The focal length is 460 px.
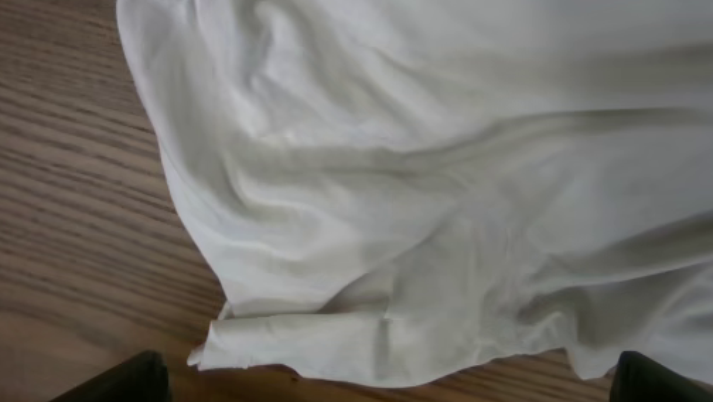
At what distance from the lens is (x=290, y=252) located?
0.652 ft

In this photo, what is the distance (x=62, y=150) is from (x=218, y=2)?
0.089m

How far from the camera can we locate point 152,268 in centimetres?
21.2

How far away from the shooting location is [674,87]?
147 mm

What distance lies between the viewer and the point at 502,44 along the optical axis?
0.147 m

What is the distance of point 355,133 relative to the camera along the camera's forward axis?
6.63 inches

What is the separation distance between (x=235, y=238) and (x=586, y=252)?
0.482ft

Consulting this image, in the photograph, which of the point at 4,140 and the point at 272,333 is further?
the point at 272,333

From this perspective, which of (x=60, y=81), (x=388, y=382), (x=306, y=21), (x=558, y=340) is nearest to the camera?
(x=306, y=21)

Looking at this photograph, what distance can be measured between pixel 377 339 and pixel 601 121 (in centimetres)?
13.7

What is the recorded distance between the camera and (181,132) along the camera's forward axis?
0.177 metres

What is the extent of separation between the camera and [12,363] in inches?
10.10

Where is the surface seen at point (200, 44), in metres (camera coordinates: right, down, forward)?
(-0.052, -0.052, 0.160)

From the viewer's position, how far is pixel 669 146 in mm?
157

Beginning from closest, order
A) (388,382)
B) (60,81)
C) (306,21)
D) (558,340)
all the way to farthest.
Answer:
(306,21) → (60,81) → (558,340) → (388,382)

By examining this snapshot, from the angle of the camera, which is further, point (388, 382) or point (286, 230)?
point (388, 382)

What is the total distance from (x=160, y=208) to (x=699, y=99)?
207mm

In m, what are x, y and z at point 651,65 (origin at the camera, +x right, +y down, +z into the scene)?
(0.098, -0.045, 0.145)

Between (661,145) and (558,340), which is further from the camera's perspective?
(558,340)

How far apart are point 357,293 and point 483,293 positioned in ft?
0.184

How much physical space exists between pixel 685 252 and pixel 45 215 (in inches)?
10.56

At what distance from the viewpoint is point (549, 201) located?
0.173 metres

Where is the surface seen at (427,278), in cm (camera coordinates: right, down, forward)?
(3.1, 3.4, 19.8)
